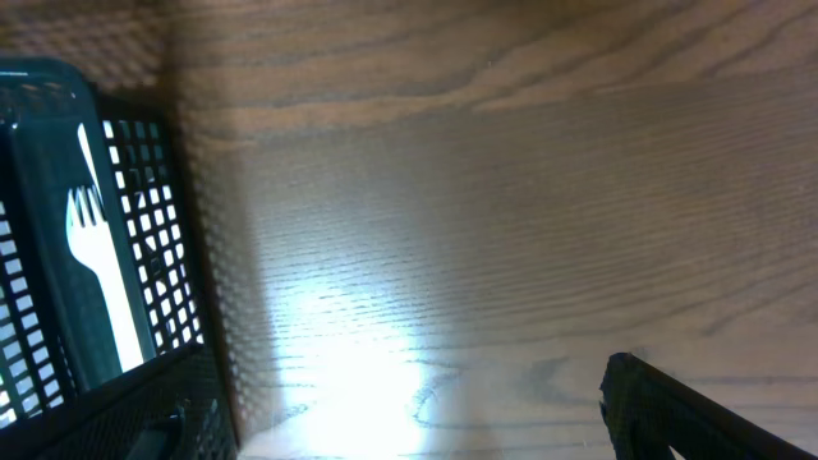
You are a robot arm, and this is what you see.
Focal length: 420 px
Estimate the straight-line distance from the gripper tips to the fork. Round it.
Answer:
27cm
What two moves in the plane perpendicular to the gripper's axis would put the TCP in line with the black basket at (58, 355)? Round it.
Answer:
Left by 23cm / down by 12cm
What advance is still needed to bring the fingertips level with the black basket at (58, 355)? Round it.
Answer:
14cm
